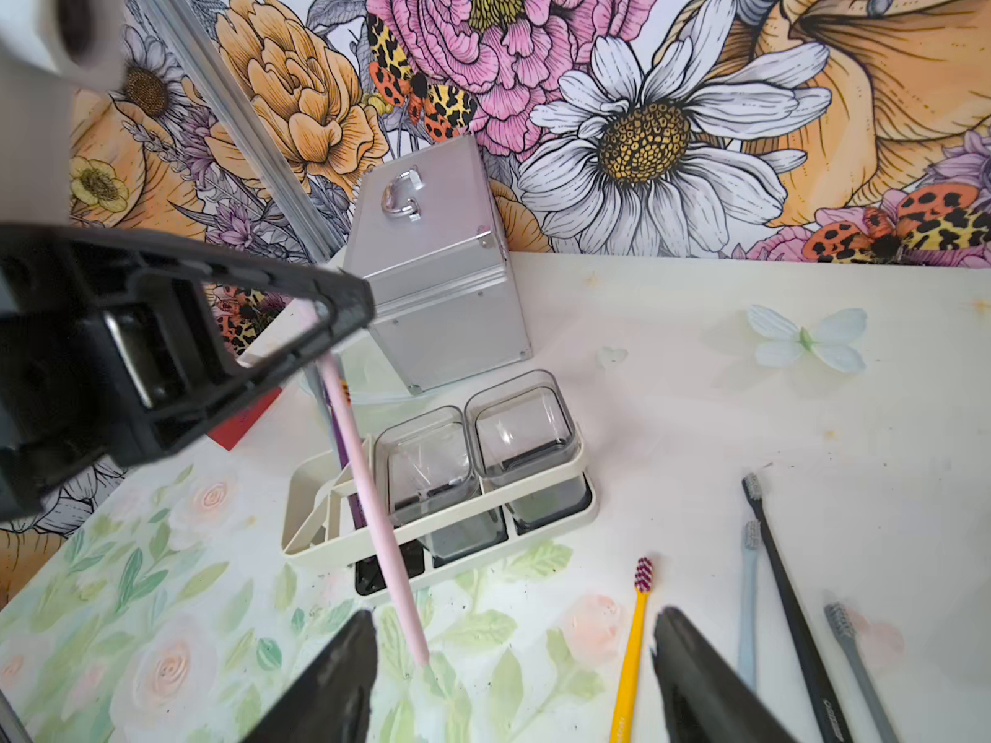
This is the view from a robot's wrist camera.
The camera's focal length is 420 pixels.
Is the yellow toothbrush at pixel <626, 695> to your left, gripper-wise? Write 1 for yes and 0 for no.
0

For the fingertips to meet the black toothbrush at pixel <824, 703>, what sideways, vertical and forward/back shift is required? Use a full sentence.
The black toothbrush at pixel <824, 703> is 7.4 inches to the right, 7.3 inches down and 3.4 inches forward.

The grey toothbrush at pixel <837, 615> closer than 30 inches to the fingertips? Write 1 for yes and 0 for no.
1

How much more must the gripper move forward for its fingers to be level with the yellow toothbrush at pixel <626, 695>? Tell me briefly.
Looks like 4.1 inches.

